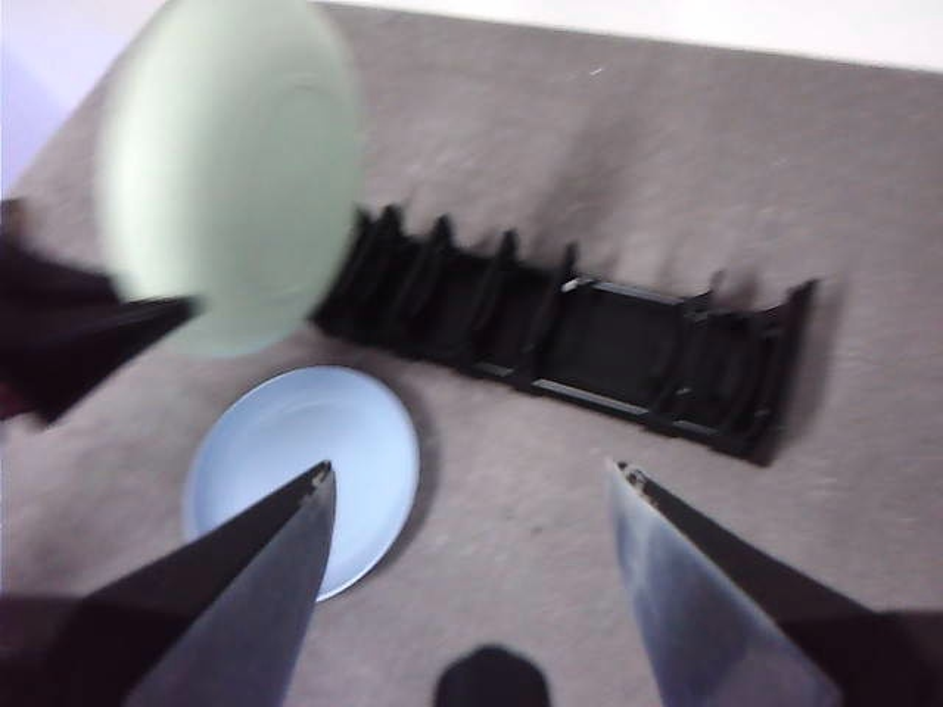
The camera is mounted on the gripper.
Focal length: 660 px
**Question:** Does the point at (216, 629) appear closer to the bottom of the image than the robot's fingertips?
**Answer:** yes

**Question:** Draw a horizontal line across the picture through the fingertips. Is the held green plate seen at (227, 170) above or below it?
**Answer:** above

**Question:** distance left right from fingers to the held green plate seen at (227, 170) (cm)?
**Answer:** left: 13.3

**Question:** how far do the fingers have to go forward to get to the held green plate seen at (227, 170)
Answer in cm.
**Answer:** 25.2

